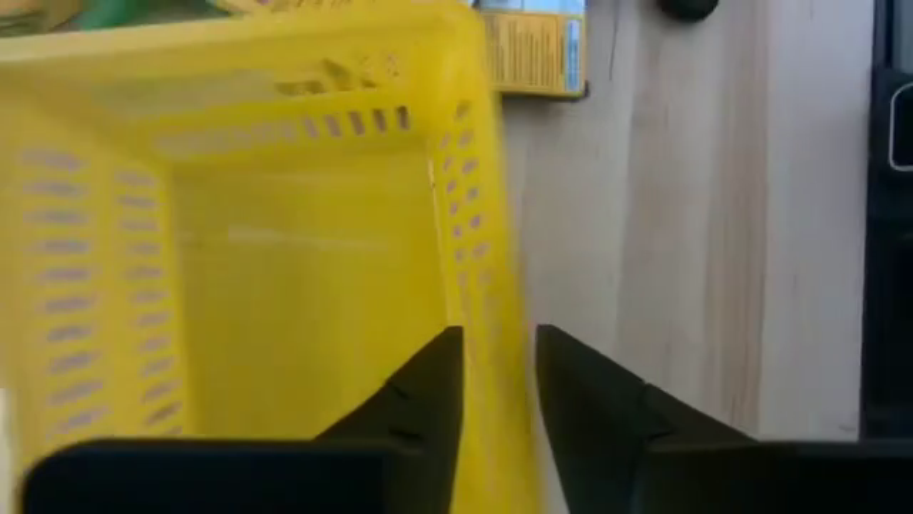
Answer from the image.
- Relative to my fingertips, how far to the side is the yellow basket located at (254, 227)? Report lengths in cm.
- About 8.0 centimetres left.
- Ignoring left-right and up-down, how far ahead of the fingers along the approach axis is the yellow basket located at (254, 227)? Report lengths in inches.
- 2.1 inches in the pointing direction.
